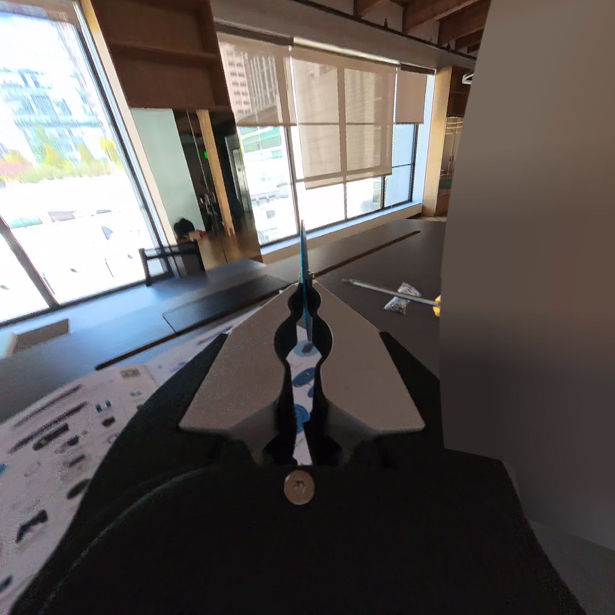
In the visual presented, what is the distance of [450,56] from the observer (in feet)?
15.64

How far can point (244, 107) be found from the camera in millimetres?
3166

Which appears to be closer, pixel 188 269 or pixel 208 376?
pixel 208 376

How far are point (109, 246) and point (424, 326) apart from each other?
11.536 feet

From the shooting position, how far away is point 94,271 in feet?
9.38

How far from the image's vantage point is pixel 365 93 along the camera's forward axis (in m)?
4.29

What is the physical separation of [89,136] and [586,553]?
3749 millimetres

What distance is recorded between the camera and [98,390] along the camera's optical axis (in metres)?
0.31

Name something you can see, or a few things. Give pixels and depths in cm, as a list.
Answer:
- black table [382,263]: 64.3 cm
- flat blue disc [303,253]: 14.3 cm
- screwdriver shaft [389,292]: 46.6 cm
- printed instruction sheet [66,416]: 28.2 cm

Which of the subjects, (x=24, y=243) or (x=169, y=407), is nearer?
(x=169, y=407)

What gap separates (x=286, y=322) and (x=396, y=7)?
6.27 metres

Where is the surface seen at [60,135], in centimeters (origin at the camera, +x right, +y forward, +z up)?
(-227.8, 237.9, 158.1)

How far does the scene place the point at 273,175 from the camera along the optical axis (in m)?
3.89

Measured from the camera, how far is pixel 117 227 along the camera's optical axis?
2875 millimetres

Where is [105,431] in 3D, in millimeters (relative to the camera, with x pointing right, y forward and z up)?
(-204, 260, -125)

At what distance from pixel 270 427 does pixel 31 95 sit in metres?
3.67

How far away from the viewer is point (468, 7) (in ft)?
14.09

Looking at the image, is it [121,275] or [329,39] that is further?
[329,39]
